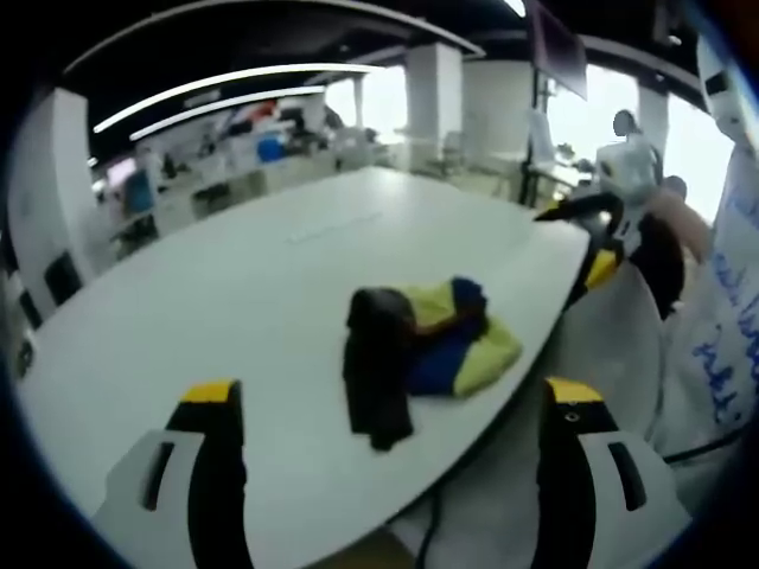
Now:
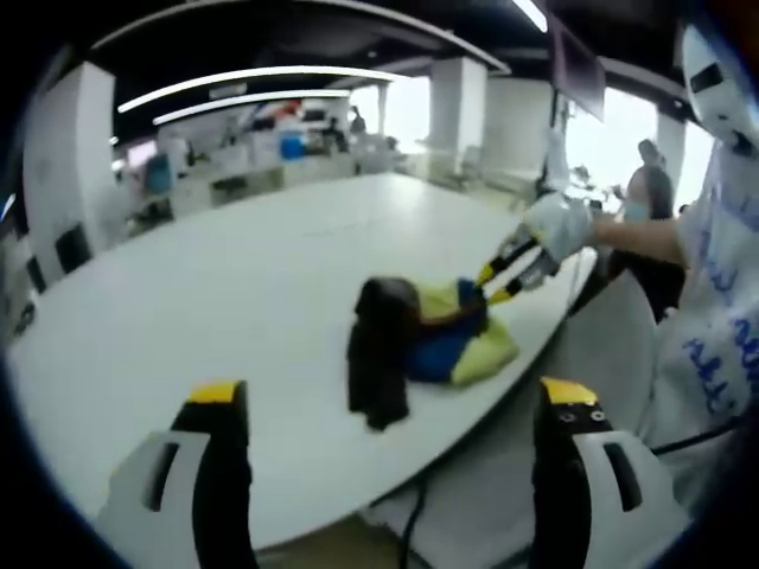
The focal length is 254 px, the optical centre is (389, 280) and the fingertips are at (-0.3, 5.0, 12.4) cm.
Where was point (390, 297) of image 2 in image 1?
[382, 311]
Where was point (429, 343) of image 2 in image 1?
[428, 352]
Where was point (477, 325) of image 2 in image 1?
[476, 328]
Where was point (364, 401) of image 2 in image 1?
[366, 421]
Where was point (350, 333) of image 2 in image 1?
[344, 350]
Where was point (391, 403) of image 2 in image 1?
[394, 422]
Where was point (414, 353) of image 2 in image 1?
[413, 365]
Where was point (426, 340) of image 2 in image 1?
[424, 349]
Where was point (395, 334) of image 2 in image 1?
[391, 347]
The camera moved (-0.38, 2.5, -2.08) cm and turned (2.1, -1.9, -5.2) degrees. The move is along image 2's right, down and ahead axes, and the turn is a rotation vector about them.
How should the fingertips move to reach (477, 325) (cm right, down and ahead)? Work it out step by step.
In image 1: (476, 328)
Lens distortion: small
With the camera's turn undone = (476, 328) rotated by (-2.1, 1.9, 5.2) degrees = (481, 347)
Parallax in y = 347 - 325 = 22 px
Pixels from centre = 347 - 280 = 67 px
Depth = (focal length * move down - pixels from centre * move ahead) / parallax = (254 * 2.5 - 67 * (-2.08)) / 22 = (635 - (-139.36)) / 22 = 774.36 / 22 = 35.2 cm
Right of the camera ≈ 12.8 cm
Down from the camera ≈ 6.6 cm
Offset = (right, down, depth) - fingertips = (12.8, 6.6, 35.2) - (-0.3, 5.0, 12.4) = (13.1, 1.6, 22.8) cm
Is that point where the fingertips would close? no
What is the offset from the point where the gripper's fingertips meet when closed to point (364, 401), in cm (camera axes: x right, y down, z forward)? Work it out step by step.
In image 1: (366, 421)
Lens distortion: too large to triangulate
Estimated depth ≈ 26.2 cm
Right of the camera ≈ -2.8 cm
Down from the camera ≈ 13.6 cm
Offset = (right, down, depth) - fingertips = (-2.8, 13.6, 26.2) - (-0.3, 5.0, 12.4) = (-2.5, 8.6, 13.8) cm
Is that point where the fingertips would close? no
